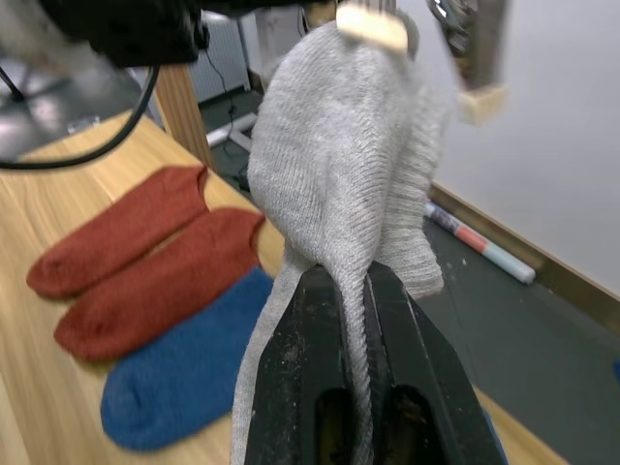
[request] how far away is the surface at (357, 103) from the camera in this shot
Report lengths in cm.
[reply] 9.8 centimeters
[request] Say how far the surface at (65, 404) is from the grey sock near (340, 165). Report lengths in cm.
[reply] 28.2 centimeters
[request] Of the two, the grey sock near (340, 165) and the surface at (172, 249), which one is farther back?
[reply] The surface at (172, 249)
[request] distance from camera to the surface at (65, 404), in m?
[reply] 0.262 meters
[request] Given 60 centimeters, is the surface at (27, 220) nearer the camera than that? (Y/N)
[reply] Y
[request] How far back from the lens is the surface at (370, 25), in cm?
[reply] 10.5 centimeters
